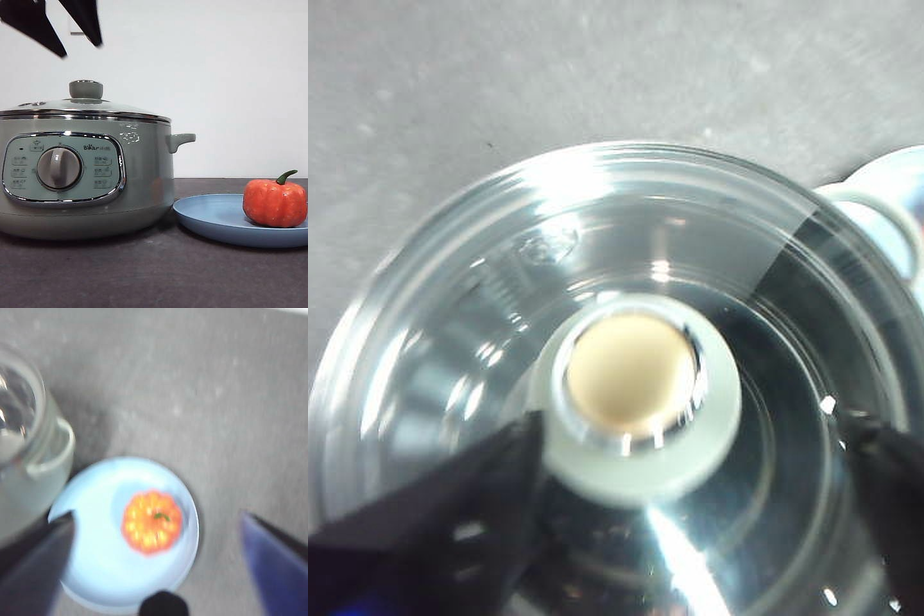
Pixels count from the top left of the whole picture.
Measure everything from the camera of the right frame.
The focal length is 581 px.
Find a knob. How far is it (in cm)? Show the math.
Location: (631, 375)
Edge pixels: (578, 341), (689, 408)
Span in pixels = sqrt((689 - 578)^2 + (408 - 341)^2) = 130 px
True span ≈ 4.0 cm
Distance = focal length * true span / span in pixels = 581 * 4.0 / 130 = 17.9 cm
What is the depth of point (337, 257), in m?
0.399
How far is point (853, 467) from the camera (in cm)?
12.5
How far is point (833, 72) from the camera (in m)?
0.470
